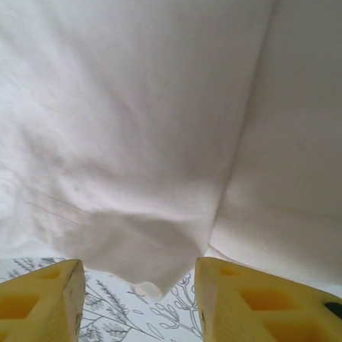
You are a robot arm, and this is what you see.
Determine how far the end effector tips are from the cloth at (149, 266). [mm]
35 millimetres

